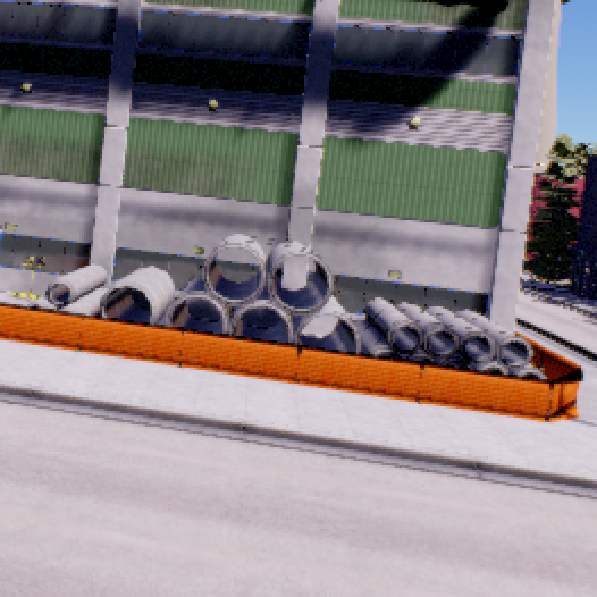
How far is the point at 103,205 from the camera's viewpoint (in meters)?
29.3

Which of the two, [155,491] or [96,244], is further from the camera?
[96,244]

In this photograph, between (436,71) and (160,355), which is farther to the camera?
(436,71)

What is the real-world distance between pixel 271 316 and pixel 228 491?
16967mm

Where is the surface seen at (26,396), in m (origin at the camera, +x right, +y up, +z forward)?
(-6.47, -2.31, 16.67)

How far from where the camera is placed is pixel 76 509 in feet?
38.9

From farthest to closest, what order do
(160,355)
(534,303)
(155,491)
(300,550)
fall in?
(534,303) → (160,355) → (155,491) → (300,550)

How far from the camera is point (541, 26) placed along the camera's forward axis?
2939 cm

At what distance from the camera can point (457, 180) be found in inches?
1190

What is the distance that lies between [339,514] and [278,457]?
2.57 m

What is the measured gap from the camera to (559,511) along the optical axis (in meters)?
16.1

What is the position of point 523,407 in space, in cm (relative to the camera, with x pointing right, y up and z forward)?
(572, -273, 2184)

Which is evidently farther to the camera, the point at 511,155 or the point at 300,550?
the point at 511,155

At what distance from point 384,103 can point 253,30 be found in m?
6.06

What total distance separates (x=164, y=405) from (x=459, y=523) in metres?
6.70

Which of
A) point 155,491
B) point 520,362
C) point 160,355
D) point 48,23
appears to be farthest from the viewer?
point 48,23

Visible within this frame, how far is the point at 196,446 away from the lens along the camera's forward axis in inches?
624

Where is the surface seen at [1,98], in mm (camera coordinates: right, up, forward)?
(-12703, 8561, 28586)

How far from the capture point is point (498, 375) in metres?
21.8

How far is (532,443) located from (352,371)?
462 cm

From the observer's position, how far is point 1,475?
41.0 feet

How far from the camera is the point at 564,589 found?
12785 millimetres

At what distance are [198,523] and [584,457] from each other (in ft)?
34.6
